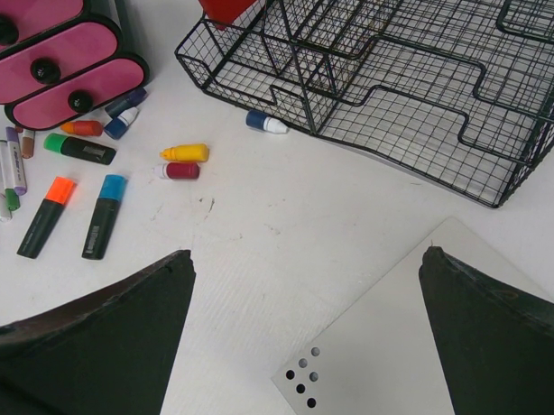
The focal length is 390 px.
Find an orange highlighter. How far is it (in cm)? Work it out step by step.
Pixel: (52, 205)
Edges: (27, 257), (66, 178)
Size in the image = √((66 - 27)² + (257 - 178)²) = 88 px
True size ≈ 10.6 cm
Depth = focal length × true size / size in the image = 390 × 10.6 / 88 = 47.0 cm
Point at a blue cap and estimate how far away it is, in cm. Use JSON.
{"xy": [114, 185], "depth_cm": 47.9}
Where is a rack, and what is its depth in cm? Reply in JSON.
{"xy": [446, 80], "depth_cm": 46.5}
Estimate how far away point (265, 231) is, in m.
0.43
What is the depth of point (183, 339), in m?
0.40
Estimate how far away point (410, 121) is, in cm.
45.2
